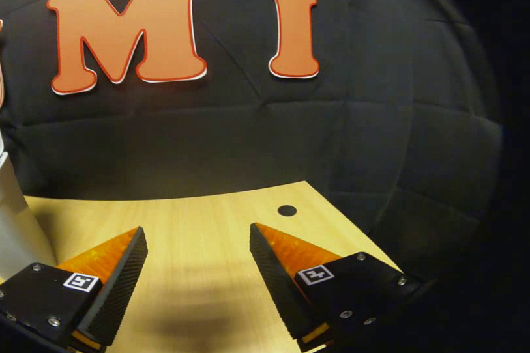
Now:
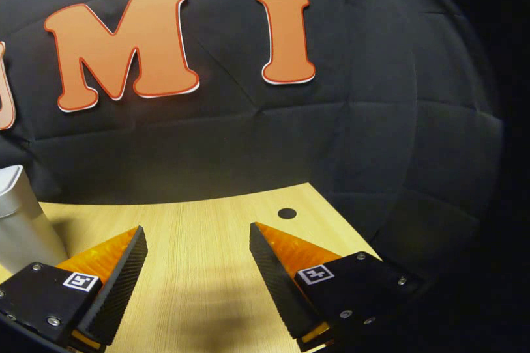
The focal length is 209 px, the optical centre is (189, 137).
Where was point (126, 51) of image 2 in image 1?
[133, 32]
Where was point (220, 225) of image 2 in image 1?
[218, 222]
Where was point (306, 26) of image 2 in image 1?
[313, 23]
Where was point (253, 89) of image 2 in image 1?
[259, 81]
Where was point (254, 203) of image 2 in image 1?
[253, 200]
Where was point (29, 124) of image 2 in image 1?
[17, 108]
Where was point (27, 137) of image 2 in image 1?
[14, 123]
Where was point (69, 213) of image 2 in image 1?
[55, 207]
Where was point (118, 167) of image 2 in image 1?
[112, 157]
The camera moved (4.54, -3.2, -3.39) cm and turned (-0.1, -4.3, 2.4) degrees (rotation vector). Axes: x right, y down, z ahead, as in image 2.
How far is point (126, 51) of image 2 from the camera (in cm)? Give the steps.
In image 1: (133, 32)
Lens distortion: too large to triangulate
Estimated depth ≈ 49.1 cm
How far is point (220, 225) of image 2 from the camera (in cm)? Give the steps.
In image 1: (218, 222)
Lens distortion: too large to triangulate
Estimated depth ≈ 56.3 cm
